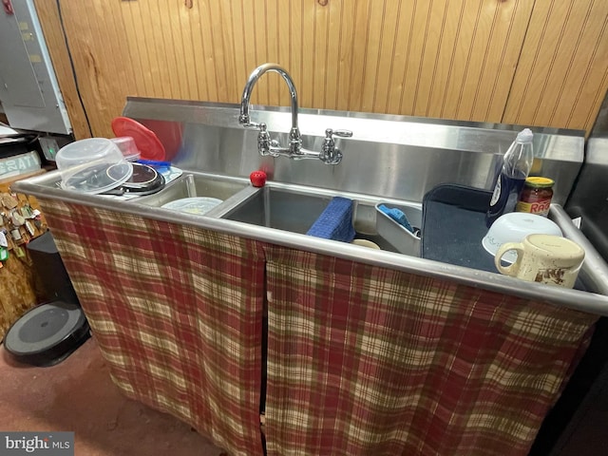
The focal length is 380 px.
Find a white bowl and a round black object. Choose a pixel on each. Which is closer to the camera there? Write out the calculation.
White bowl: pixel (516, 231), depth ≈ 74.7 cm
Round black object: pixel (47, 333), depth ≈ 136.4 cm
Compare the depths: 74.7 < 136.4
Answer: white bowl
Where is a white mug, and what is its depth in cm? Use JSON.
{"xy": [543, 259], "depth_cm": 61.0}
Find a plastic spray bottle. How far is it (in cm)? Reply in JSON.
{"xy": [511, 176], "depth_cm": 84.7}
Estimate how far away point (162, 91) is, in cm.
128.5
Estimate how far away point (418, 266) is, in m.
0.640
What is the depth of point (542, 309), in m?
0.611
